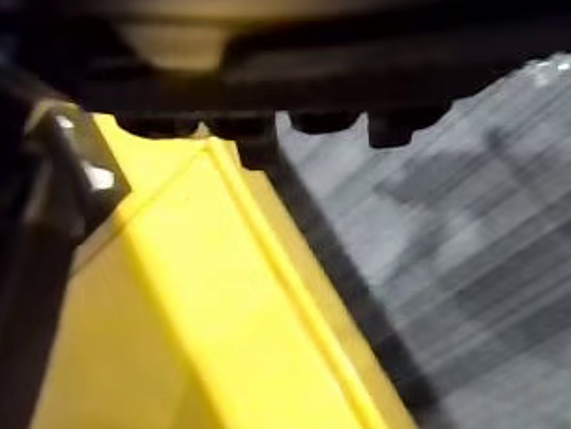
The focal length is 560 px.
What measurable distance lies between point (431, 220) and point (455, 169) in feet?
0.201

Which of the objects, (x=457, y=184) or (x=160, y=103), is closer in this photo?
(x=160, y=103)

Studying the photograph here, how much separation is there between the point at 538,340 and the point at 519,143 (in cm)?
20.7

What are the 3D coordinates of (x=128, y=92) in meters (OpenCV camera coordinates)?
(-0.018, -0.014, 0.064)

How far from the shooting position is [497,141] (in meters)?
0.630

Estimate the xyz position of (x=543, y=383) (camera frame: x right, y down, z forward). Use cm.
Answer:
(26.9, 17.8, 61.7)

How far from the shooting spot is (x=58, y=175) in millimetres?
63

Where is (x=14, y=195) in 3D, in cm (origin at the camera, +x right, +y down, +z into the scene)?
(-2.9, -0.2, 5.7)

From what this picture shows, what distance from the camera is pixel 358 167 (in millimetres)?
691

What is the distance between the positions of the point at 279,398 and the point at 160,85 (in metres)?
0.492

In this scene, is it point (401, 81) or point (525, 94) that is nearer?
point (401, 81)

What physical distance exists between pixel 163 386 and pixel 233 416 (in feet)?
0.269

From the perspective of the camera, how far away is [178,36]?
0.056 metres

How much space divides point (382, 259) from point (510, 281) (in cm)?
13.6

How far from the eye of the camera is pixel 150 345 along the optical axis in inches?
22.43

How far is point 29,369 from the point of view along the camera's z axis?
2.71 inches

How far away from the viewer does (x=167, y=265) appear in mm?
558

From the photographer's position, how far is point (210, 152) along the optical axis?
0.534 m

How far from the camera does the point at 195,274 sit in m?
0.546

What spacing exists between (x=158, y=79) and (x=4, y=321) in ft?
0.106
